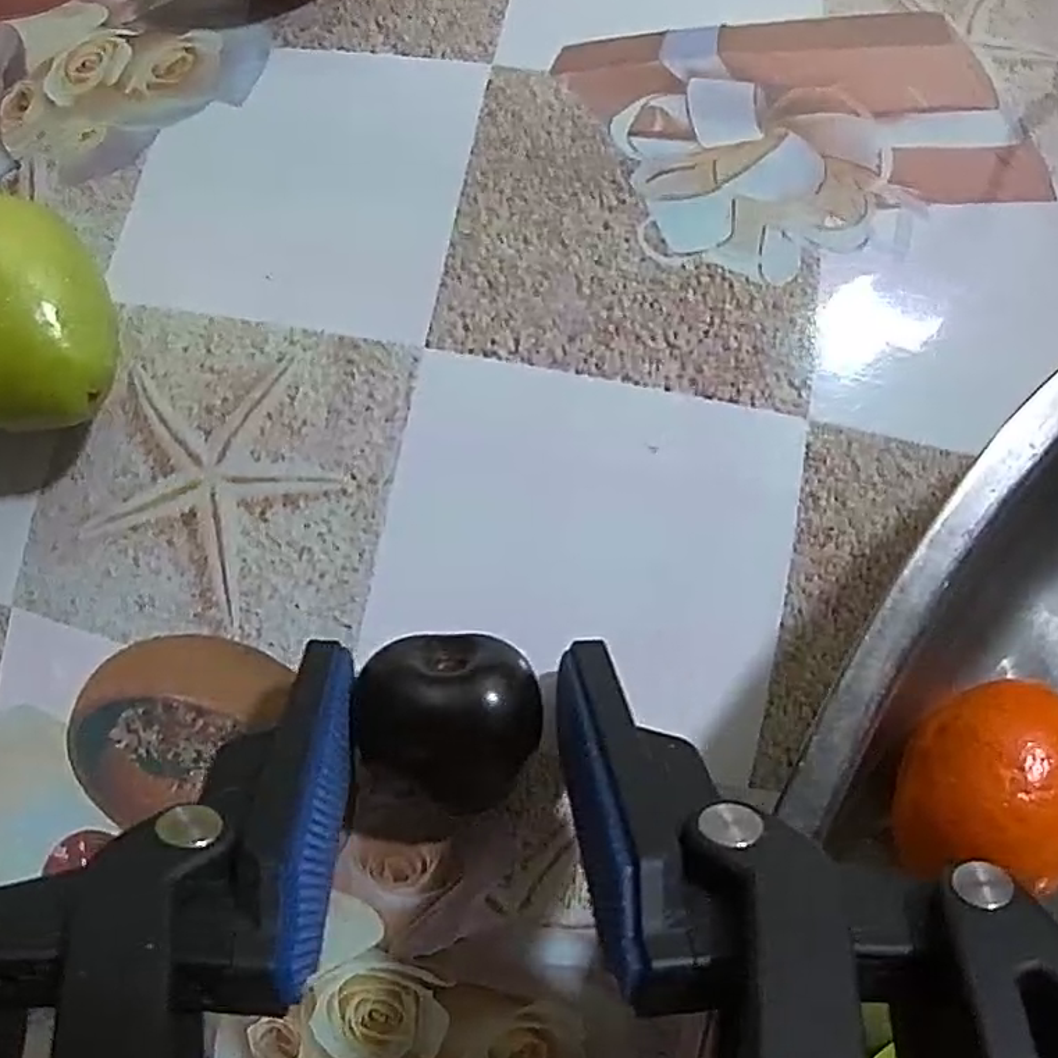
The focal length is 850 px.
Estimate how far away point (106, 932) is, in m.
0.06
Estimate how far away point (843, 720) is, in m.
0.09
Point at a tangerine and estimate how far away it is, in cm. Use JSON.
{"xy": [1003, 776], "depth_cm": 9.1}
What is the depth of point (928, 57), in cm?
14.6
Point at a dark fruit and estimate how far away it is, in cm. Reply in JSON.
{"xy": [446, 712], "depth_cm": 10.9}
